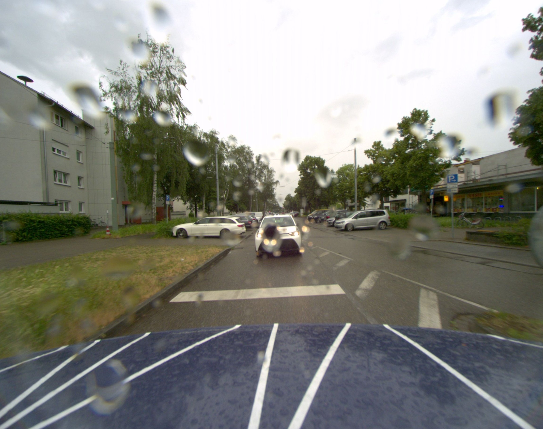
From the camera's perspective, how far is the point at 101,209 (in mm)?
24156

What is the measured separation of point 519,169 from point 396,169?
9.07 meters

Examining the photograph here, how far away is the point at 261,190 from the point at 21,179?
37215 millimetres

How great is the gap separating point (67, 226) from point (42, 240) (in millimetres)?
1710

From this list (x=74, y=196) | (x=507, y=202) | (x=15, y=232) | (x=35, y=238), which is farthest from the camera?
(x=74, y=196)

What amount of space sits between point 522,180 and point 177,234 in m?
26.9

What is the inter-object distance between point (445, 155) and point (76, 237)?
99.2ft

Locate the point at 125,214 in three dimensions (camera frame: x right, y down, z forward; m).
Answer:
(-18.00, -0.01, 26.94)

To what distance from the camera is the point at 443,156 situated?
1927 cm

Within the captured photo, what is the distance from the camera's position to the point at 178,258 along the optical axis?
327 inches

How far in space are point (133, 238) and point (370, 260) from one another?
15096mm

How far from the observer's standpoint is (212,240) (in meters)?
13.8

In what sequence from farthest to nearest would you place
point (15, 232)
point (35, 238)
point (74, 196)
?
1. point (74, 196)
2. point (35, 238)
3. point (15, 232)

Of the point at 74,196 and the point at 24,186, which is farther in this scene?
the point at 74,196

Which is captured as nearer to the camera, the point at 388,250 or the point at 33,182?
the point at 388,250

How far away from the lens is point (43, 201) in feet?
59.4

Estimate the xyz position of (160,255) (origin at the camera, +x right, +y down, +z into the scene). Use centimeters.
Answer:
(-452, 170, 890)

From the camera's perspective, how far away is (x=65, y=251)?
10299 mm

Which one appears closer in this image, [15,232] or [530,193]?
[15,232]

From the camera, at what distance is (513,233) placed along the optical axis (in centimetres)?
784

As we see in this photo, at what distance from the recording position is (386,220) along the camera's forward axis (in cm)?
1670

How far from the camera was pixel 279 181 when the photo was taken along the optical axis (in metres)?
60.9

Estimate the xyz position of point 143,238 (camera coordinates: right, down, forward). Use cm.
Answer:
(-862, 162, 1477)
